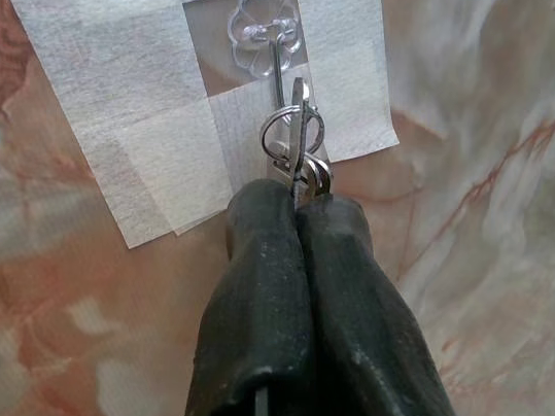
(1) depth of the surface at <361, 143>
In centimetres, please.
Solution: It's 14.8 cm away.
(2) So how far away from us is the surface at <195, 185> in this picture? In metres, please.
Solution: I'd estimate 0.117 m.
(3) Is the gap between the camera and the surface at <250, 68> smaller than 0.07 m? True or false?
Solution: false
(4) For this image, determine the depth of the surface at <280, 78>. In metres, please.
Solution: Its depth is about 0.119 m.
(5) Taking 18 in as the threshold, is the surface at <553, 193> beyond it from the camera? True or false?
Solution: false
